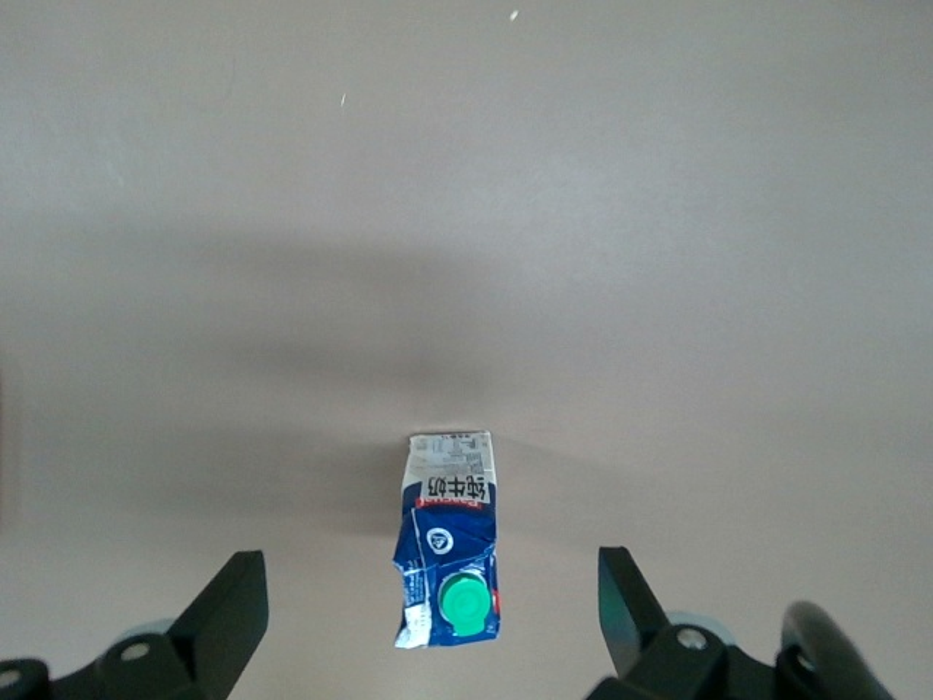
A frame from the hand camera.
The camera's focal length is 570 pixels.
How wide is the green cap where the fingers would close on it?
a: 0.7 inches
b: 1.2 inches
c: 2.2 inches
b
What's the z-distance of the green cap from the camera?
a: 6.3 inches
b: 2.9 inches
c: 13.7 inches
c
